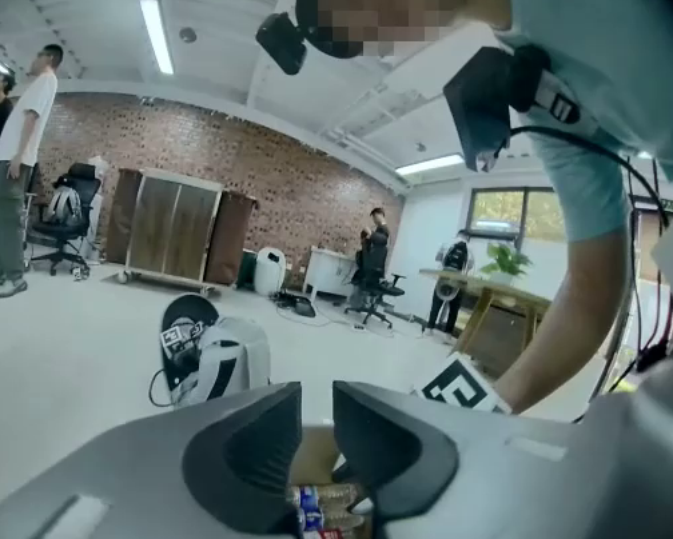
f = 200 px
The camera sees the potted plant located at (506, 258) at a depth of 0.66 m.
From the potted plant located at (506, 258) to the brick wall located at (195, 150) it is 3.65 m.
The camera depth at the brick wall located at (195, 150) is 2.40 m.
In camera coordinates, the spot at pixel (493, 327) has a depth of 1.66 m.
Of the spot at pixel (313, 387) and the spot at pixel (210, 222), the one in front from the camera's view is the spot at pixel (313, 387).
